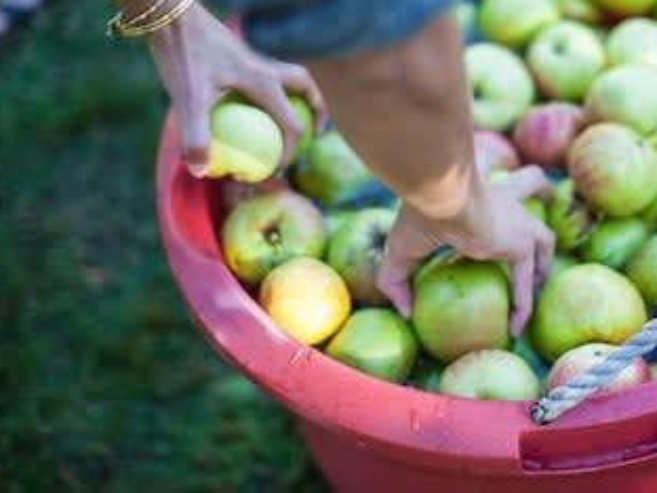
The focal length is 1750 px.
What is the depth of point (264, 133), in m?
1.203
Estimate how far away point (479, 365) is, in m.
1.136
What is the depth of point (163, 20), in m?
1.160
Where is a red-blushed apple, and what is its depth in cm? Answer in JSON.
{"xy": [586, 310], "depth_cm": 115.6}
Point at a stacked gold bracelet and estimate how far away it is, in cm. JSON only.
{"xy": [150, 11], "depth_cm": 115.7}
